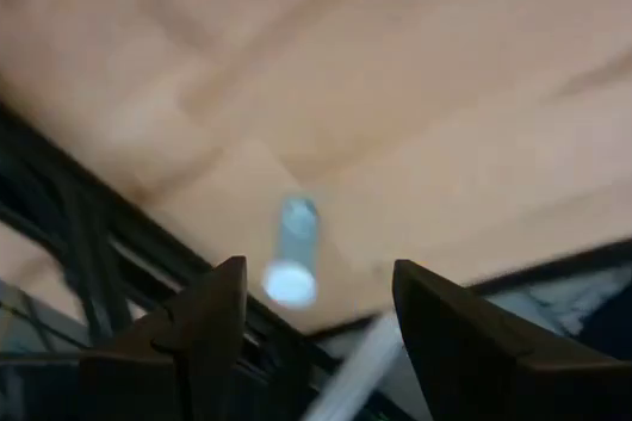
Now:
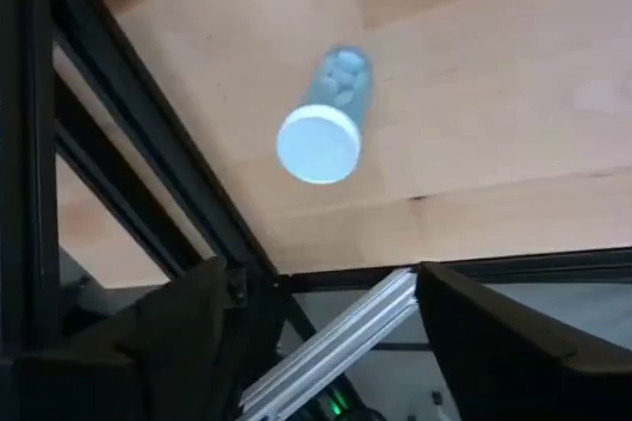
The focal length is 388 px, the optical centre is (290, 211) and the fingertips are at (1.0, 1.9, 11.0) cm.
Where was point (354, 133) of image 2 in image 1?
[307, 278]
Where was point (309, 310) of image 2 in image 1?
[329, 350]
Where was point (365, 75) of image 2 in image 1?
[311, 215]
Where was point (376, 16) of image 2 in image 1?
[302, 177]
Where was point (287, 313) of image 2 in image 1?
[312, 359]
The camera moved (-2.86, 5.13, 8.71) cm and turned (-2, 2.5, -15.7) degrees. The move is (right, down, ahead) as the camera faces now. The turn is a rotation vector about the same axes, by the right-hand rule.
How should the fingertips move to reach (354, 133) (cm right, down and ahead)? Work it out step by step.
Same point in image 1: (307, 278)
Lens distortion: small
With the camera's turn undone = (307, 278) rotated by (2, -2.5, 15.7) degrees = (273, 264)
Parallax in y = 264 - 133 = 131 px
Pixels from centre = 264 - 211 = 53 px
Depth = (focal length · move down - pixels from centre · move ahead) / parallax = (388 · 5.13 - 53 · 8.71) / 131 = (1990.44 - 461.63) / 131 = 1528.81 / 131 = 11.7 cm
Right of the camera = (x - centre x) · depth / focal length = (354 - 290) · 11.7 / 388 = 1.9 cm
Down from the camera = (y - centre y) · depth / focal length = (133 - 211) · 11.7 / 388 = -2.4 cm
From the fingertips = (right, down, depth) - fingertips = (1.9, -2.4, 11.7) - (1.0, 1.9, 11.0) = (0.9, -4.3, 0.7) cm
Is that point where the fingertips would close? no
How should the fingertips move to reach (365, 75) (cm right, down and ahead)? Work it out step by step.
Same point in image 1: (311, 215)
Lens distortion: small
With the camera's turn undone = (311, 215) rotated by (2, -2.5, 15.7) degrees = (294, 205)
Parallax in y = 205 - 75 = 130 px
Pixels from centre = 205 - 211 = -6 px
Depth = (focal length · move down - pixels from centre · move ahead) / parallax = (388 · 5.13 - (-6) · 8.71) / 130 = (1990.44 - (-52.26)) / 130 = 2042.7 / 130 = 15.7 cm
Right of the camera = (x - centre x) · depth / focal length = (365 - 290) · 15.7 / 388 = 3.0 cm
Down from the camera = (y - centre y) · depth / focal length = (75 - 211) · 15.7 / 388 = -5.5 cm
From the fingertips = (right, down, depth) - fingertips = (3.0, -5.5, 15.7) - (1.0, 1.9, 11.0) = (2.0, -7.4, 4.7) cm
Is that point where the fingertips would close? no
